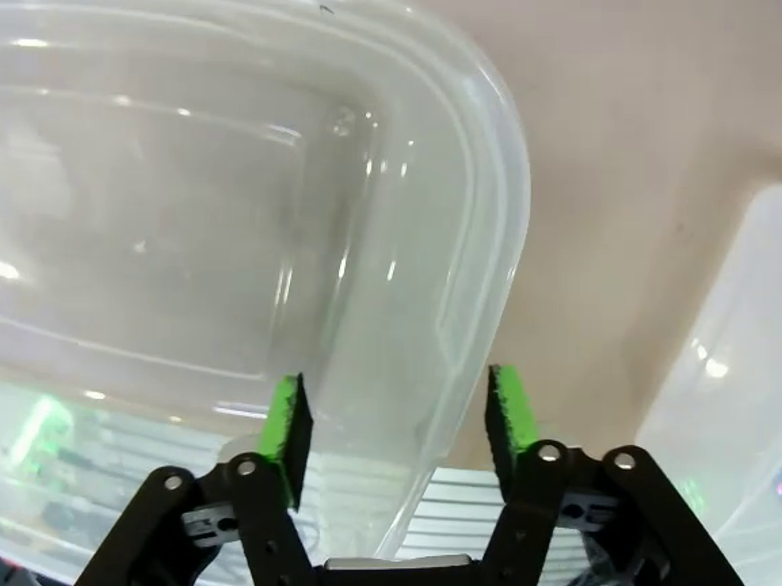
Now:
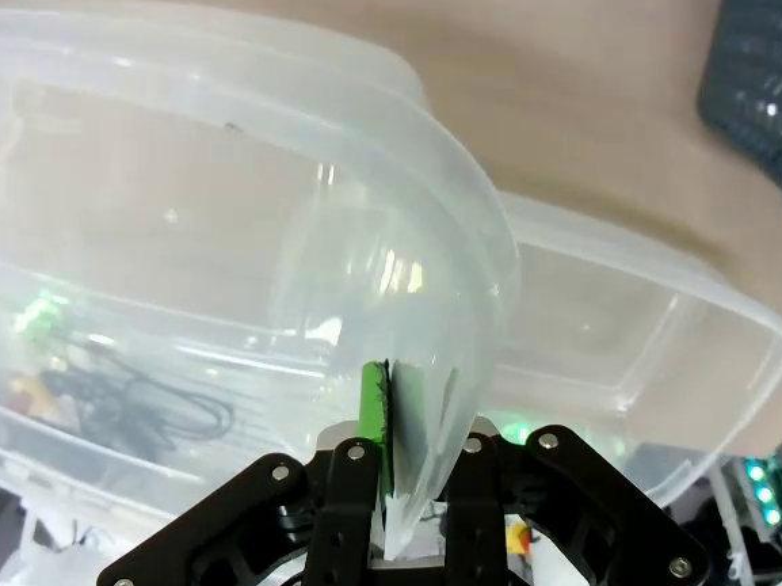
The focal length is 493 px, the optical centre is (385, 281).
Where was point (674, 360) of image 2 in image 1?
out of view
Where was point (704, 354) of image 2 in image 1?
out of view
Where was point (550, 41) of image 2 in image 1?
out of view
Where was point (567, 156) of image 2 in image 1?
out of view
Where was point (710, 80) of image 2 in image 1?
out of view
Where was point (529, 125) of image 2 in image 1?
out of view
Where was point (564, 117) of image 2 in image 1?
out of view
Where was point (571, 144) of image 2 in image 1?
out of view
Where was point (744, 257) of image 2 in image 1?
out of view
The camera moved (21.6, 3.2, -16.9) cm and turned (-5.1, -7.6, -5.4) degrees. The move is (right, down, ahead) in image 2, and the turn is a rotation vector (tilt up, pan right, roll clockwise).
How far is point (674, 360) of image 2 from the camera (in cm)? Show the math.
Match in image 1: out of view, so can't triangulate
Depth ≈ 37.0 cm
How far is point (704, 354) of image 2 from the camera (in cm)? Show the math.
Match in image 1: out of view, so can't triangulate
Depth ≈ 36.3 cm
